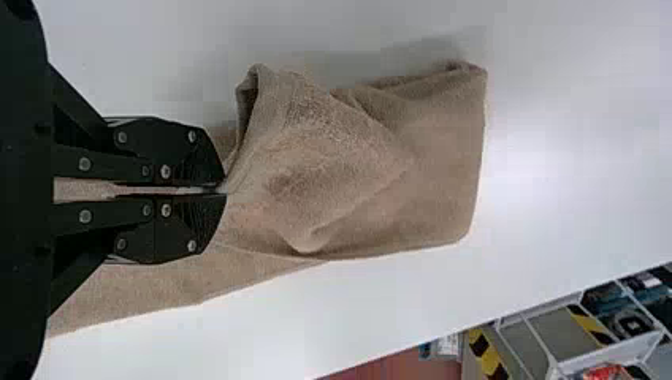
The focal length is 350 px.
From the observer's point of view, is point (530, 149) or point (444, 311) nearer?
point (530, 149)

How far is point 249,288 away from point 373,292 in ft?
0.461

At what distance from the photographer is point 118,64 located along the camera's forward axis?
217mm

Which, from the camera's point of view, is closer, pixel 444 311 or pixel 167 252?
pixel 167 252

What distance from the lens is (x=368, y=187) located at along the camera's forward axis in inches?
10.16

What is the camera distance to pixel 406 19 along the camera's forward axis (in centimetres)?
24.3

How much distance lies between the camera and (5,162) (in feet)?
0.284

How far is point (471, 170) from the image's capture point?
0.975 feet

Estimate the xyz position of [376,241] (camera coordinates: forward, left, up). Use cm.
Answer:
(32.0, -3.3, -4.9)

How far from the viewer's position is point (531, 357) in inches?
74.87

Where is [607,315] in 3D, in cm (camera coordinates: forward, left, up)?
(203.5, -159.2, -76.2)

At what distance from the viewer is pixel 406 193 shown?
0.992ft

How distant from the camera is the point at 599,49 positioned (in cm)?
29.2

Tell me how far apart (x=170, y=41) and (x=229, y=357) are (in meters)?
0.349

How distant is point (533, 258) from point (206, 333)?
0.404 meters

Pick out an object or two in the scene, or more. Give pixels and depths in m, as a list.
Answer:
- towel [428, 159]: 0.281 m

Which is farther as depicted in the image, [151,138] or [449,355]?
[449,355]

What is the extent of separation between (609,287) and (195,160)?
2.783 metres
